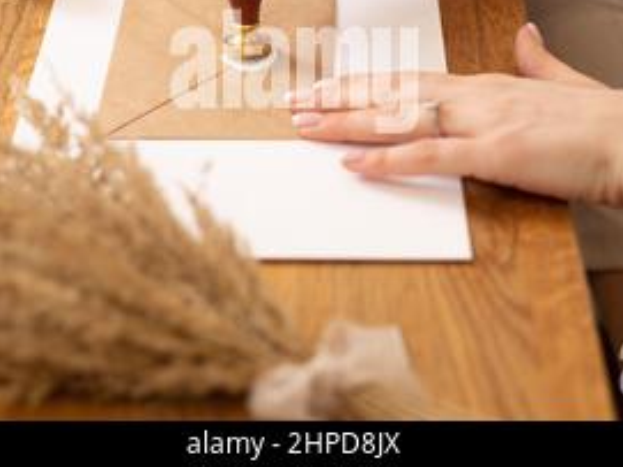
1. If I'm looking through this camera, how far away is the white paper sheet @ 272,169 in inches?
33.5 inches.
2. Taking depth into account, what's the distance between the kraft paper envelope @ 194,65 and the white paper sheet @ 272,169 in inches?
3.7 inches.
